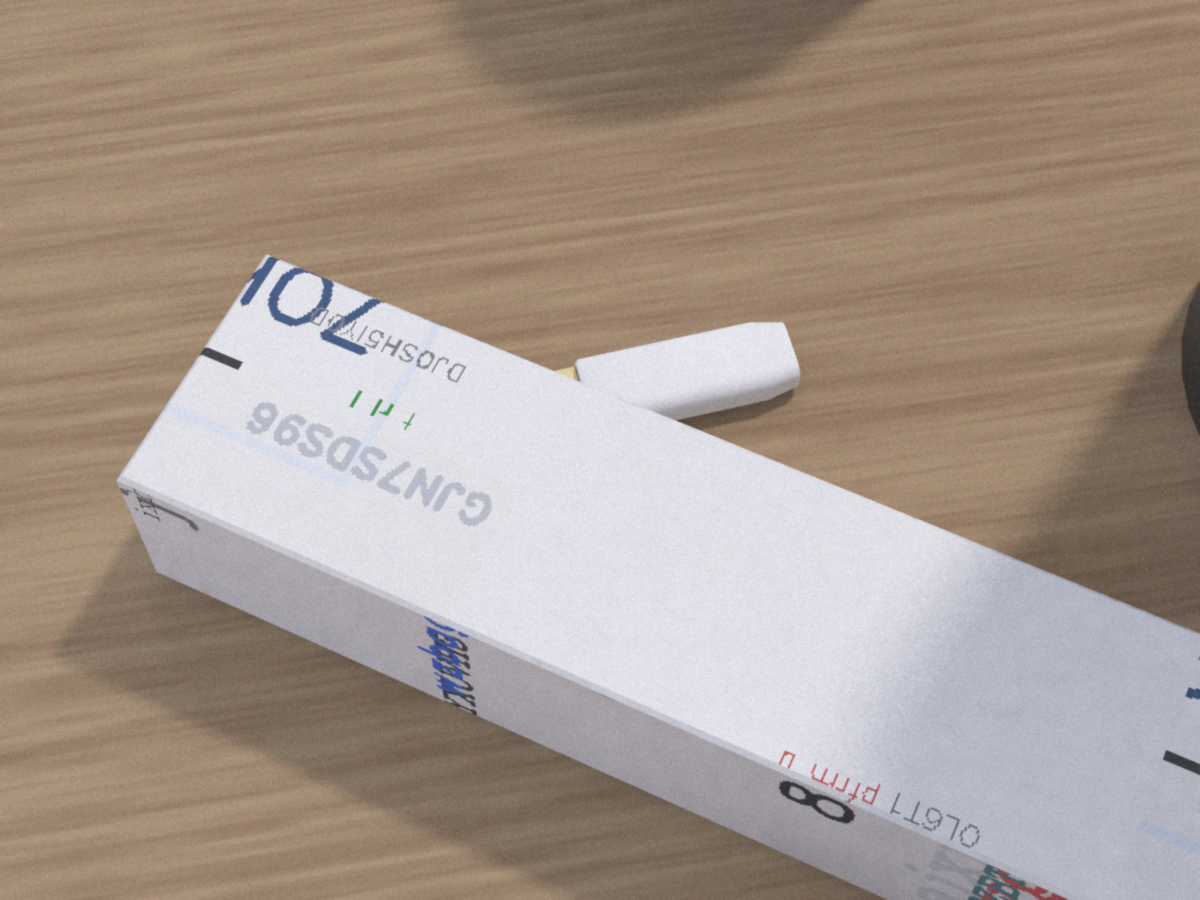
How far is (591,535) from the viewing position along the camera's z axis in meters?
0.323

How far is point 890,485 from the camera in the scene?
0.367 m

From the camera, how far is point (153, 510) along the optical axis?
1.091 ft

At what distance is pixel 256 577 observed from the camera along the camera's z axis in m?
0.337

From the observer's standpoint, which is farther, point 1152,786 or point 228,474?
point 228,474

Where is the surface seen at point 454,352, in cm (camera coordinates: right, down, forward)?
(-2.4, -1.6, 33.9)

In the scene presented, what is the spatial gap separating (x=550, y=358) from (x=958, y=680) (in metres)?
0.107

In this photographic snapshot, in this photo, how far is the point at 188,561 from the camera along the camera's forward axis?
13.62 inches

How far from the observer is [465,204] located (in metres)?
0.397

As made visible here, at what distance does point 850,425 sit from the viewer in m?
0.373

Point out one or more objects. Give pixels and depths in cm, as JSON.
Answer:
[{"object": "plug", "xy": [697, 370], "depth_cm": 36.9}]

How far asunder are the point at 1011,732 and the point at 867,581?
32mm

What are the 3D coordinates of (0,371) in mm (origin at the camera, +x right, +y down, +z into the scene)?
(-110, -14, 379)

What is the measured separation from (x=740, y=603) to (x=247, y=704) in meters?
0.089

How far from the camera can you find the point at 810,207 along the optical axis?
1.301 ft

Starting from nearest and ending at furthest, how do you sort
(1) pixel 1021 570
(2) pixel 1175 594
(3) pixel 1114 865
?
1. (3) pixel 1114 865
2. (1) pixel 1021 570
3. (2) pixel 1175 594

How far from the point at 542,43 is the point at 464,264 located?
56mm

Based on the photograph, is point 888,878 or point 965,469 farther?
point 965,469
